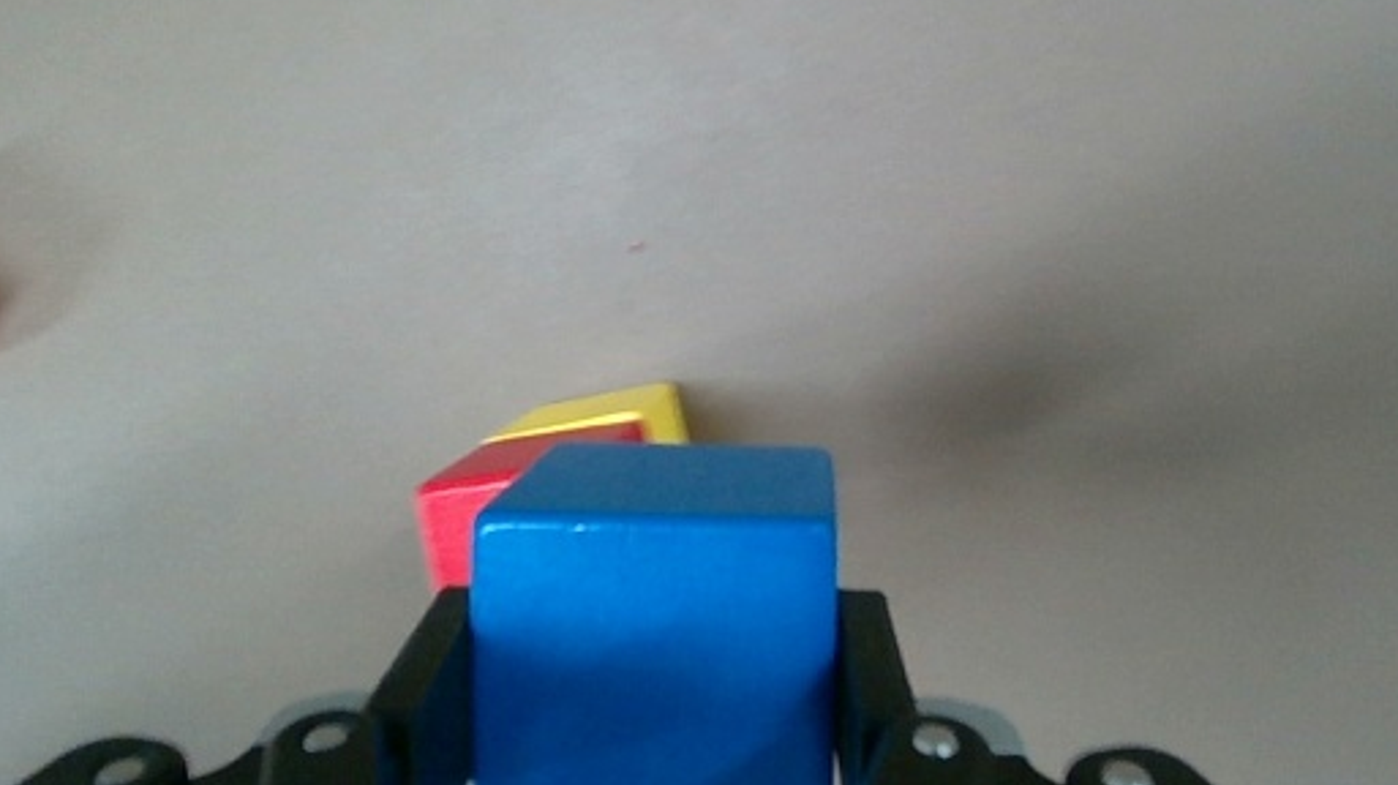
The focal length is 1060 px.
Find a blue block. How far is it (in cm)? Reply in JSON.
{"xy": [655, 595], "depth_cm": 13.8}
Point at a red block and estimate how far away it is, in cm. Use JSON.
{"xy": [448, 505], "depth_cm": 25.8}
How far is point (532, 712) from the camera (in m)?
0.139
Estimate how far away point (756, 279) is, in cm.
34.9
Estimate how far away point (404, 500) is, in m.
0.376
